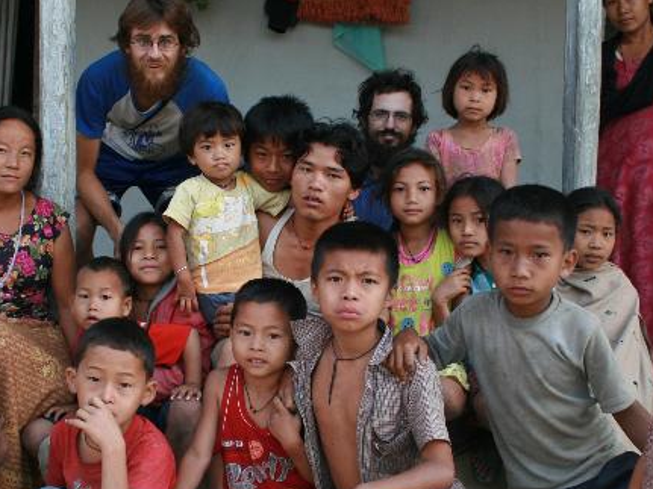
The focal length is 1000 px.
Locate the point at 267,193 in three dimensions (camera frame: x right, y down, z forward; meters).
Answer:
(-0.22, -0.19, 3.65)

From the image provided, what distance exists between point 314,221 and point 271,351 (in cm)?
85

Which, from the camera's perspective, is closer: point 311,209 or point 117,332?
point 117,332

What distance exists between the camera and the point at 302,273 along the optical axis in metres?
3.45

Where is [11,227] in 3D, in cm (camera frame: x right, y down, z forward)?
(-108, -6, 337)

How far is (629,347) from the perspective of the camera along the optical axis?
335cm

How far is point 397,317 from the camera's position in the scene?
3.40m

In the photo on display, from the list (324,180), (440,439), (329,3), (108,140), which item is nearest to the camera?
(440,439)

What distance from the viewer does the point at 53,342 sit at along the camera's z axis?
10.8 feet

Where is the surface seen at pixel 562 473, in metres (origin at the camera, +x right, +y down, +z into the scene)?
(0.65, 0.63, 2.76)

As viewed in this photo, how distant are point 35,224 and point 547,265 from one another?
1.74m

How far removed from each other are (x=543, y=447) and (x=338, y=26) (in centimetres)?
345

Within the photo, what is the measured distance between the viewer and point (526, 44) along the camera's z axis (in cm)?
579

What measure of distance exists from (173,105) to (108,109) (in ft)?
0.87

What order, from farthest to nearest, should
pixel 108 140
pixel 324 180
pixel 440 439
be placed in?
pixel 108 140
pixel 324 180
pixel 440 439

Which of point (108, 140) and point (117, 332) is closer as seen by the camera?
point (117, 332)

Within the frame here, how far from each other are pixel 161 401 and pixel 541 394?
118 cm

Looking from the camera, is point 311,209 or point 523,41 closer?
point 311,209

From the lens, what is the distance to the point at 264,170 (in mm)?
3655

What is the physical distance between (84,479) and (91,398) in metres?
0.26

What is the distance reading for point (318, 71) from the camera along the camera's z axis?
226 inches

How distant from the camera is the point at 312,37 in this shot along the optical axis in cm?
571

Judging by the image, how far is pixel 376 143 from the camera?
12.8 ft
